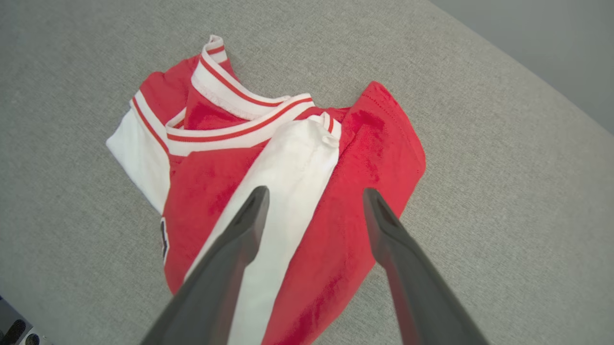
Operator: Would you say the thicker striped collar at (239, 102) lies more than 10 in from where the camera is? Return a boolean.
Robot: False
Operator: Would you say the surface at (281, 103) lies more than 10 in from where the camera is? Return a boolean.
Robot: False
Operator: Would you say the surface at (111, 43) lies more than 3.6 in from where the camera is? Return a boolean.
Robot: True
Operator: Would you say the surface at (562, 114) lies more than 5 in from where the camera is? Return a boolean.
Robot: True
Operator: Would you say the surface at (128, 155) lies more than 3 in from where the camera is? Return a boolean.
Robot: True
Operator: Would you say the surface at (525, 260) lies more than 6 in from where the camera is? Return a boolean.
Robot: True
